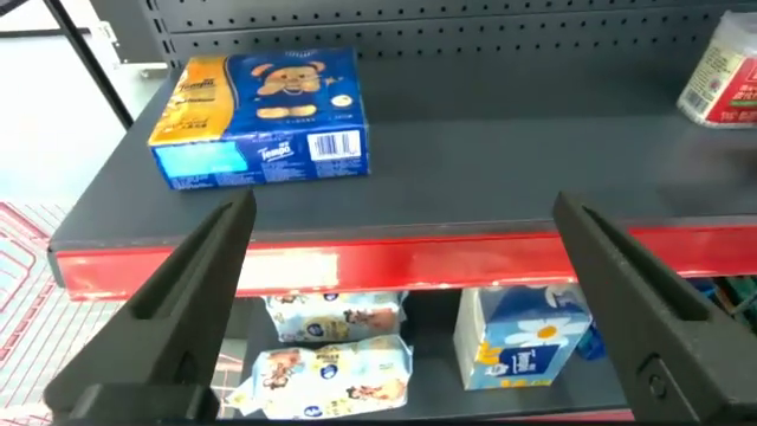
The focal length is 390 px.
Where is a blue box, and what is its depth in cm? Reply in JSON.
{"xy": [261, 124], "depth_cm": 28.2}
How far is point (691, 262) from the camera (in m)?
0.272
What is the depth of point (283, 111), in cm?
29.2
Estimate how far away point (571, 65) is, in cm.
45.2
